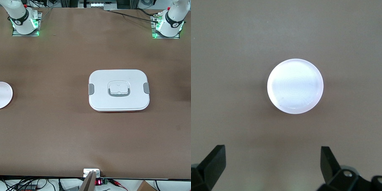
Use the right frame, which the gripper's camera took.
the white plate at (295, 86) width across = 186 millimetres.
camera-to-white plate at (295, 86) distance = 545 millimetres.
